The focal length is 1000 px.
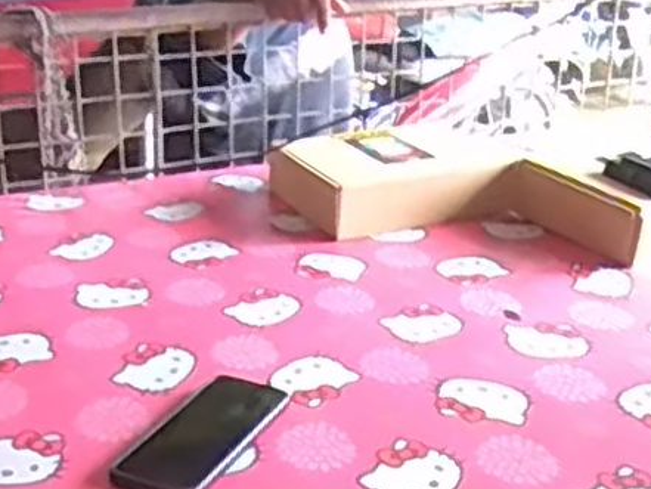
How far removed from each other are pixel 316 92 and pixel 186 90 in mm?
270

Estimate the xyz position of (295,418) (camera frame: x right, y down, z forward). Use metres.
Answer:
(-0.025, 0.148, 0.853)

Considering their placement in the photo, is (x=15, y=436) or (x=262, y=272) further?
(x=262, y=272)

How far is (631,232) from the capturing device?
3.804 feet

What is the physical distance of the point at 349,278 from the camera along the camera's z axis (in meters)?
1.132

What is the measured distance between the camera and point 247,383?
0.902 m

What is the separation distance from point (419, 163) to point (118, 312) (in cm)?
48.0

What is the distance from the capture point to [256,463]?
0.795 m

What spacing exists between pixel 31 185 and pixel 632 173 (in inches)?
31.84

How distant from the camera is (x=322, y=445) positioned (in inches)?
32.23

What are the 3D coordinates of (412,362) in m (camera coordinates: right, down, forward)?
(0.083, 0.112, 0.950)

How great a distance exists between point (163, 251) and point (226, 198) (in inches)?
9.03

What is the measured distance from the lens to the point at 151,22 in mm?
1388

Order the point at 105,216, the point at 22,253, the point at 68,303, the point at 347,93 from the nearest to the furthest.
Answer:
1. the point at 68,303
2. the point at 22,253
3. the point at 105,216
4. the point at 347,93

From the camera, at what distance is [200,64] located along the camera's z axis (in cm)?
146.0

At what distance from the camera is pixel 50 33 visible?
1.325 meters

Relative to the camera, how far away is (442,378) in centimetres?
92.4

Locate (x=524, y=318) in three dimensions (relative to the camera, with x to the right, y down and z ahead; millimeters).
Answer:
(208, 77, 1046)

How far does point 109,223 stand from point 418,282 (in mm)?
414

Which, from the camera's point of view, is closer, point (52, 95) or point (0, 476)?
point (0, 476)

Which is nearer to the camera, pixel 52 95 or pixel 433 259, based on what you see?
pixel 433 259

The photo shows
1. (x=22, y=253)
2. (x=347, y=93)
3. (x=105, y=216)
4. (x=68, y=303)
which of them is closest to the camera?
(x=68, y=303)

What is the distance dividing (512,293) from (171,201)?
0.493 metres
